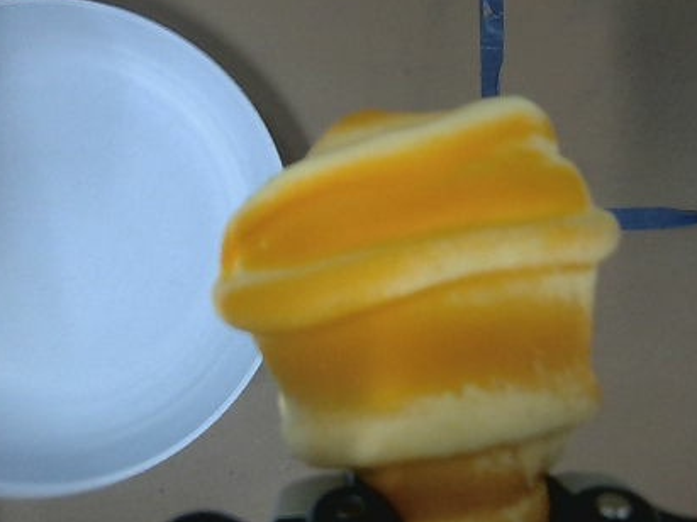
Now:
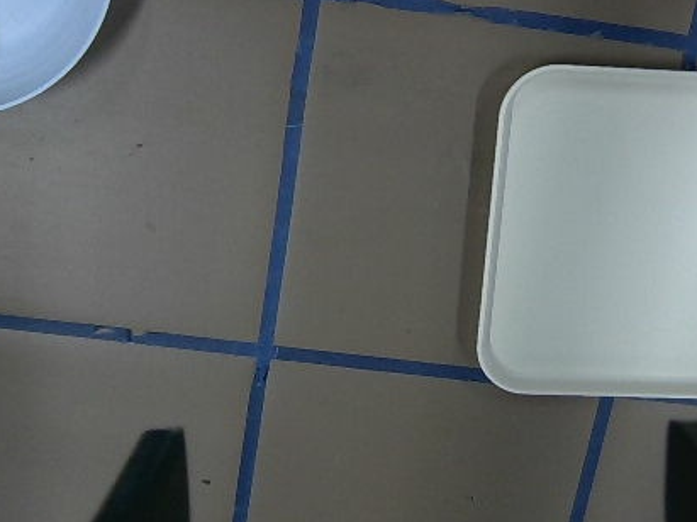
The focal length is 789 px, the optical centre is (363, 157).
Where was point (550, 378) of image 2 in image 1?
out of view
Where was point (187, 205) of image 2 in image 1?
out of view
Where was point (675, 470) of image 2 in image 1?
on the gripper
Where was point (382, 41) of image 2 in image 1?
[601, 275]
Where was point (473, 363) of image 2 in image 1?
out of view
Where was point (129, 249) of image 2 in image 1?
out of view
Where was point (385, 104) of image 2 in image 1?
[618, 357]
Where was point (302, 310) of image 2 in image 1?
out of view
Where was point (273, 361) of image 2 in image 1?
out of view
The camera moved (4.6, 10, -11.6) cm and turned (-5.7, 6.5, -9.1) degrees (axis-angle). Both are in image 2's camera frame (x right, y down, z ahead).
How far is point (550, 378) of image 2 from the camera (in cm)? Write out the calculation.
In image 1: out of view, so can't triangulate
Depth by eye ≈ 53.3 cm
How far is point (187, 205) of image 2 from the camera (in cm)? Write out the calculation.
In image 1: out of view, so can't triangulate
Depth by eye ≈ 49.8 cm
